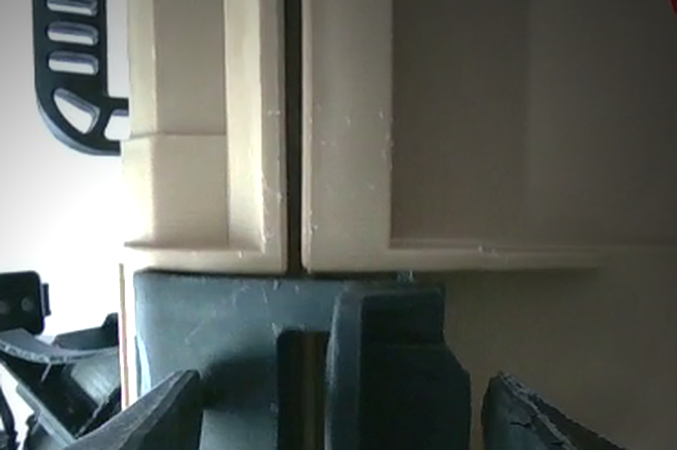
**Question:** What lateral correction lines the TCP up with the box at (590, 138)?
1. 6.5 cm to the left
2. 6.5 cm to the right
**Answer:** 2.

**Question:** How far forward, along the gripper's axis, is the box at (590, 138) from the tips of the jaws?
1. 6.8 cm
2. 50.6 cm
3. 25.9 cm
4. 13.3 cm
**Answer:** 1.

